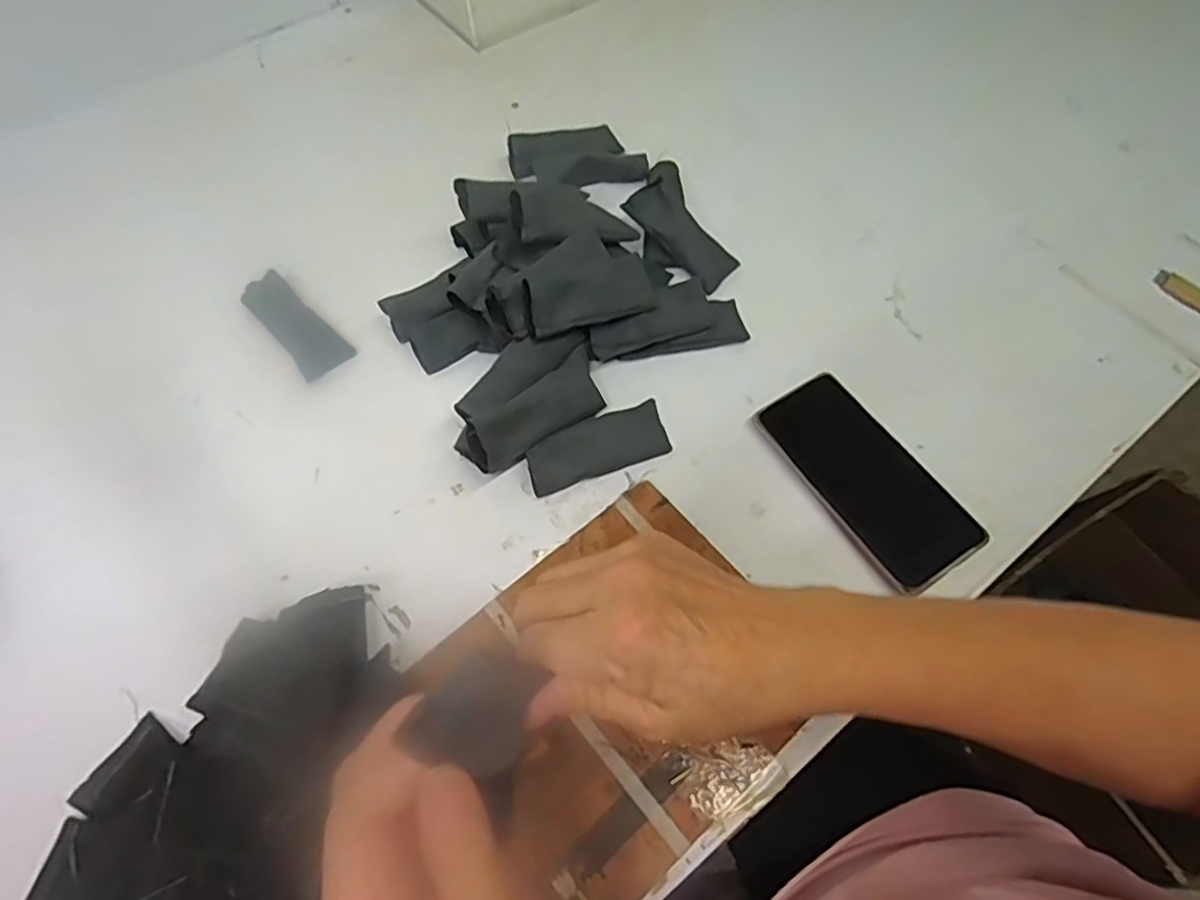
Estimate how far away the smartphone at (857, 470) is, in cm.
45.8
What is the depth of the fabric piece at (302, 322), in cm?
51.6
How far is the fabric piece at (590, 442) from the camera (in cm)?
46.7
